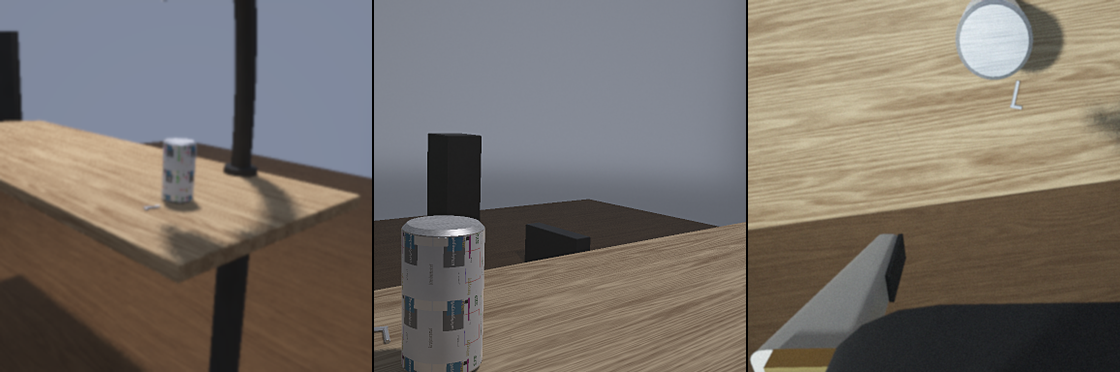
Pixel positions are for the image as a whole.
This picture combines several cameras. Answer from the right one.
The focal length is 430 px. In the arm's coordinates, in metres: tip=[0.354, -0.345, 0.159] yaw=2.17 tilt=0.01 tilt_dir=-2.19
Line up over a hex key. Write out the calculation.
Hex key: at (1014, 96)
Where the gripper would land: (1000, 71)
Gap right in the picture ≈ 0.019 m
Gap up in the picture ≈ -0.055 m
Picture right, in the arm's axes = (cos(yaw), sin(yaw)) = (cos(2.17), sin(2.17)) = (-0.564, 0.826)
Picture up, in the arm's axes = (-sin(yaw), cos(yaw)) = (-0.826, -0.564)
Move = gap right · picture right + gap up · picture up = 0.019 · (-0.564, 0.826) + (-0.055) · (-0.826, -0.564) = (0.035, 0.047) m
New position = tip + move = (0.354, -0.345) + (0.035, 0.047) = (0.389, -0.298) m
Length of the move = √(0.035² + 0.047²) = 0.059 m
Lined up before moving (within 0.02 m)? 0.059 ≥ 0.02, so no
